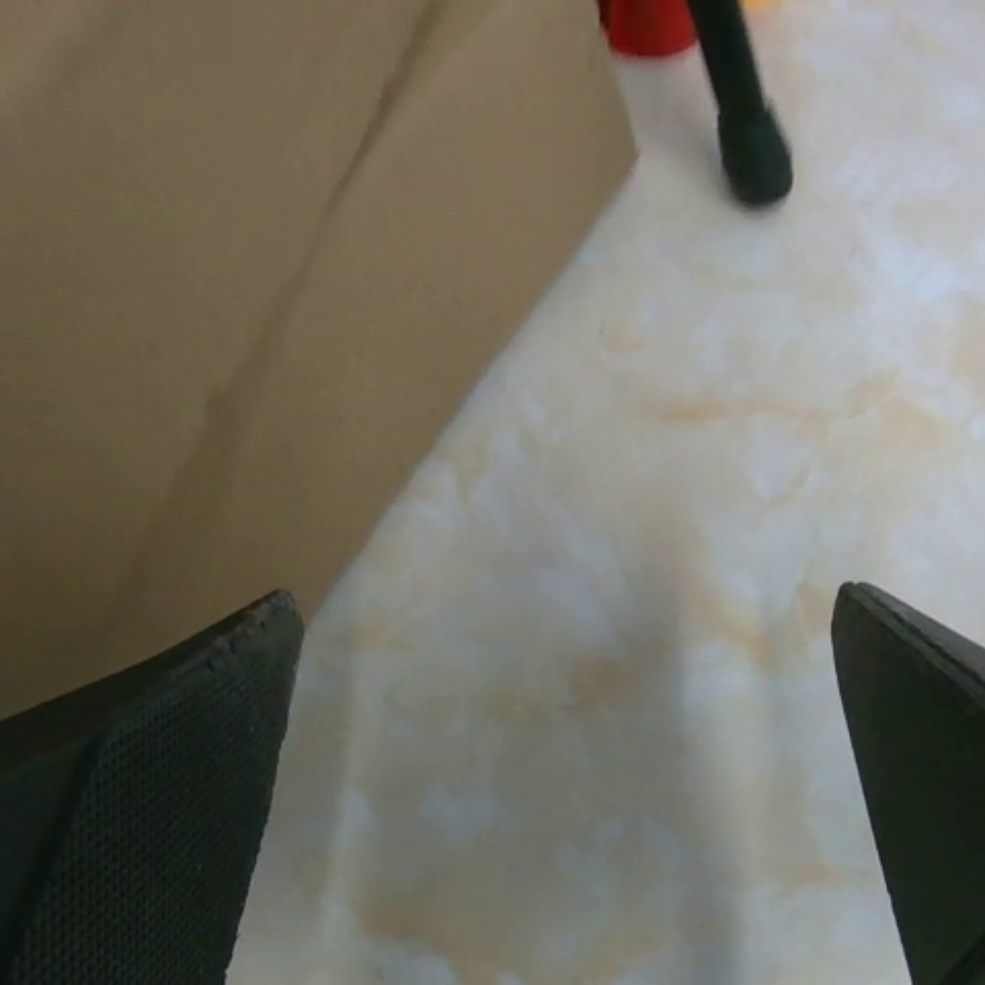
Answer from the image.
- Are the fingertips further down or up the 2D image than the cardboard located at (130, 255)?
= down
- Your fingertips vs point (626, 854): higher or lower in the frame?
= higher
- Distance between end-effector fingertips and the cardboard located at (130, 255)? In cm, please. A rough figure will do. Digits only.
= 9
